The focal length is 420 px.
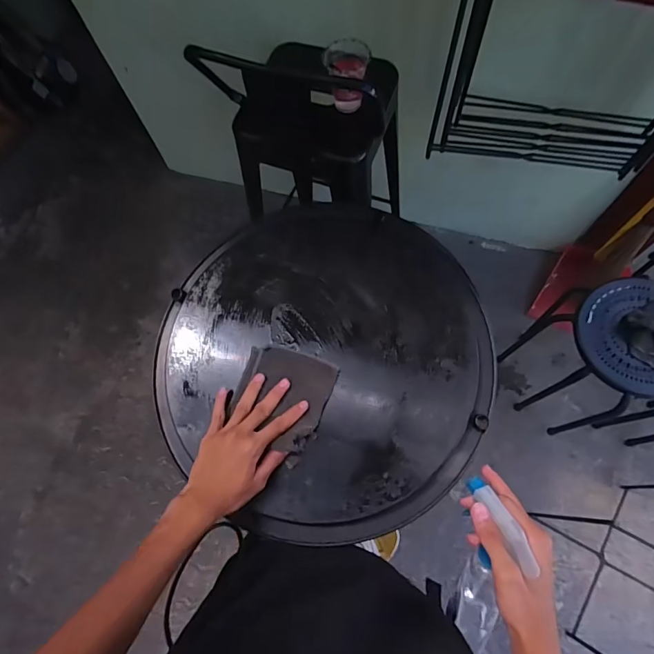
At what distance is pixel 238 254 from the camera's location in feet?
1.985

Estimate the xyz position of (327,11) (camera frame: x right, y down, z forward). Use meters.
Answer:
(0.001, -0.815, 1.087)

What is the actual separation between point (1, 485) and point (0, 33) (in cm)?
167.8

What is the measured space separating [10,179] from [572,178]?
218.8 centimetres

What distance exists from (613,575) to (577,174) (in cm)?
118.7

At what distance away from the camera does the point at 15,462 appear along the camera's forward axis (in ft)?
4.520

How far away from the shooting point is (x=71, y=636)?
0.342 meters

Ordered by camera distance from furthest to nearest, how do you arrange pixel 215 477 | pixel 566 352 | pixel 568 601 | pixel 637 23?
pixel 566 352, pixel 568 601, pixel 637 23, pixel 215 477

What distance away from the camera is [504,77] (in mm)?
1001

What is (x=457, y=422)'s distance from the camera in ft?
1.705

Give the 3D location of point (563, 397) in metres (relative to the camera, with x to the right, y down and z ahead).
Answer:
(0.764, 0.227, 1.362)

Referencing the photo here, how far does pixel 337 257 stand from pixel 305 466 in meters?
0.281

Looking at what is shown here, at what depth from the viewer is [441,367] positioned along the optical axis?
0.540m

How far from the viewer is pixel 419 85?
3.788ft

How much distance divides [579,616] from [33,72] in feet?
8.920

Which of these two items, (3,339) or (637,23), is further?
(3,339)

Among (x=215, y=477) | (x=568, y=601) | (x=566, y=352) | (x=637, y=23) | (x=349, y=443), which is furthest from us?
(x=566, y=352)

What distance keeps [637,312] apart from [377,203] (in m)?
0.834

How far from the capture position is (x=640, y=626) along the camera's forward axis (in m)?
1.140

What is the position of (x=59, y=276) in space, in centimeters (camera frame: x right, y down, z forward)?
(-110.6, -20.7, 174.2)

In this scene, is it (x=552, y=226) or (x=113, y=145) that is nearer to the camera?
(x=552, y=226)

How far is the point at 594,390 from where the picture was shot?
130.2 centimetres

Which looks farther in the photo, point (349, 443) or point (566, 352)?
point (566, 352)
